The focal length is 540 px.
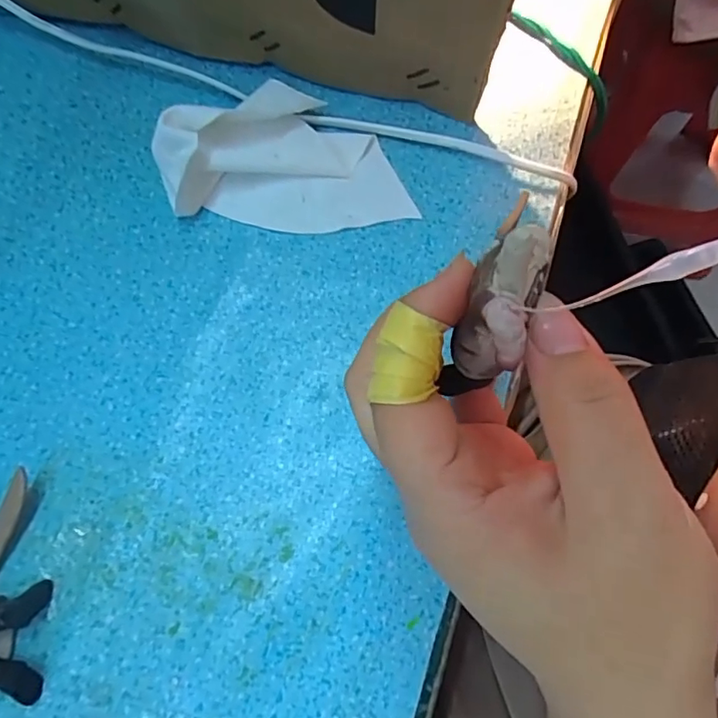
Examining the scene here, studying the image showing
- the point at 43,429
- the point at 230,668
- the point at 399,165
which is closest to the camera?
the point at 230,668

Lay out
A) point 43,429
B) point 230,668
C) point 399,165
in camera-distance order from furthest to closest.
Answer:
point 399,165 → point 43,429 → point 230,668

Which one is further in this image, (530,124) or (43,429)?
(530,124)

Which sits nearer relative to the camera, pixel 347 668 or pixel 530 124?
pixel 347 668

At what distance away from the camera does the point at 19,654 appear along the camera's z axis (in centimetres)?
20.5

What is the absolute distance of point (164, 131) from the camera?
233 mm

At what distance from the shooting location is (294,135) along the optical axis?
0.261m

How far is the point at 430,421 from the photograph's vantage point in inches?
5.19

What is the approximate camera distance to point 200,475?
0.740ft

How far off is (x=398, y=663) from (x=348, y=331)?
5.31 inches

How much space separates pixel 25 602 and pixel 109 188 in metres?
0.187

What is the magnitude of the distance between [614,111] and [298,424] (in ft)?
2.806

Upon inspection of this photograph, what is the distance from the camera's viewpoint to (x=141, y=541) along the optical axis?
0.712ft

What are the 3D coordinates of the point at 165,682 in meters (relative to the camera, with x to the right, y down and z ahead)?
(-0.071, 0.119, 0.202)

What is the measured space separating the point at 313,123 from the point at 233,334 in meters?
0.118

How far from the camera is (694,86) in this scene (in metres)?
0.789

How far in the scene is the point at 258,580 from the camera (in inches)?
8.35

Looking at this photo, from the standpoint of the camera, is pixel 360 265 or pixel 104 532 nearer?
pixel 104 532

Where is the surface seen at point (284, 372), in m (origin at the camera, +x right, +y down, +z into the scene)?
(-0.033, 0.006, 0.238)

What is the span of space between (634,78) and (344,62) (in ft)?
2.365

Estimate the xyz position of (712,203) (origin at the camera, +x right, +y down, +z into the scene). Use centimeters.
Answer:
(70.3, -30.9, 104.9)

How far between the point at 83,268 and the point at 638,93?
866 millimetres

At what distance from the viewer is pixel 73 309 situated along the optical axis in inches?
9.75
